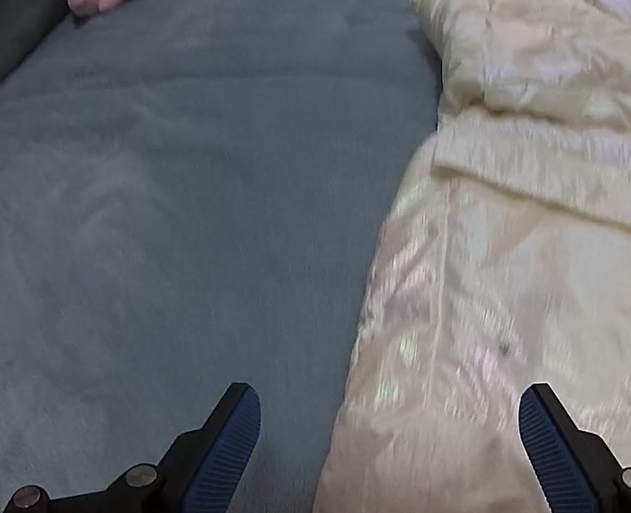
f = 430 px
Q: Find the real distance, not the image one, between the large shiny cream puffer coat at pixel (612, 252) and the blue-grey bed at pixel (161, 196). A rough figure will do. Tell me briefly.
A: ~29 cm
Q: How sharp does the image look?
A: Slightly soft, but clear enough
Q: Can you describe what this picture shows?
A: A shiny, cream-coloured padded fabric item lies on a soft blue-grey surface, with two dark gripper fingers at the bottom of the view.
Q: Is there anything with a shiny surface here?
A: Yes, the cream fabric item
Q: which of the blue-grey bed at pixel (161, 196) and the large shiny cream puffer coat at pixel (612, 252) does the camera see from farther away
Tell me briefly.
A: The more distant is the blue-grey bed.
